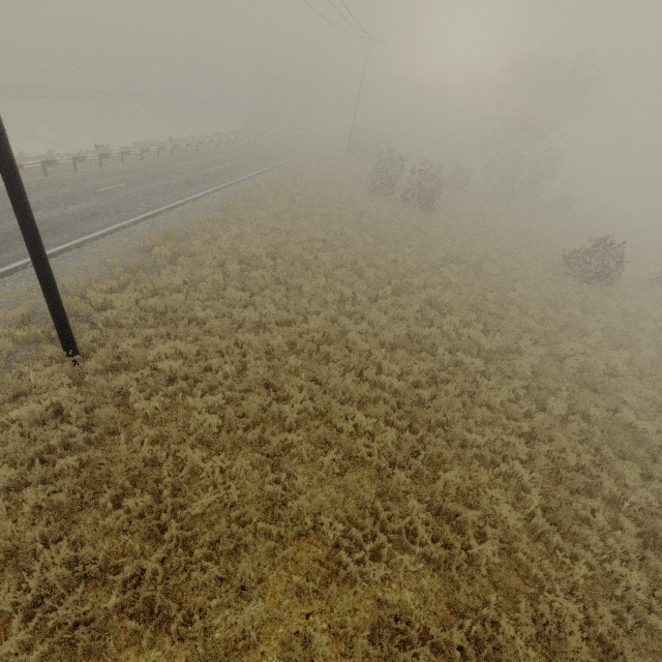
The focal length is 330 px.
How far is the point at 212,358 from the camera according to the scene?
916 cm

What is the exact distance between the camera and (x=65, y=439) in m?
6.69

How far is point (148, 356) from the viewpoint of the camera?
8.36 m

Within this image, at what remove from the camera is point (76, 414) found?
23.1ft

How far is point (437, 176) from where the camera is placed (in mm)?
25812

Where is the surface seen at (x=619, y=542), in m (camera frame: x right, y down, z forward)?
(5.96, 4.38, 6.85)

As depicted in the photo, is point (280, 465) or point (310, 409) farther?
point (310, 409)

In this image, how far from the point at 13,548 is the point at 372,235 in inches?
706

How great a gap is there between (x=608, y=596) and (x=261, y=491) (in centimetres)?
675

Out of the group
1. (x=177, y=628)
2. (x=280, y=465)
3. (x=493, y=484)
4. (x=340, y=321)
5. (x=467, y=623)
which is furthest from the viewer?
(x=340, y=321)

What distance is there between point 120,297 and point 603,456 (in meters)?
14.3

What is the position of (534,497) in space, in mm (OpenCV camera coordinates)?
(4363, 3564, 7105)

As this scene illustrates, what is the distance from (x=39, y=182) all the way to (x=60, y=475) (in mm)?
18380

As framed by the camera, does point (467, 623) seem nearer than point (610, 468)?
Yes

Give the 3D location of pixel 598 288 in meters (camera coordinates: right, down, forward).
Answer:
(15.44, -2.48, 19.11)

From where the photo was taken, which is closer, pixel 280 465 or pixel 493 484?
pixel 280 465

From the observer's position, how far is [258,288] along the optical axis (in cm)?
1244

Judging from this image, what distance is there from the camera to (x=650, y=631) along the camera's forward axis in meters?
5.76

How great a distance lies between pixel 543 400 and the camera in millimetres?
10242

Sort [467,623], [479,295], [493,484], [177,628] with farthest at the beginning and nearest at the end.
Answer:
1. [479,295]
2. [493,484]
3. [467,623]
4. [177,628]

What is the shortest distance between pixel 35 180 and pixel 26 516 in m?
19.6
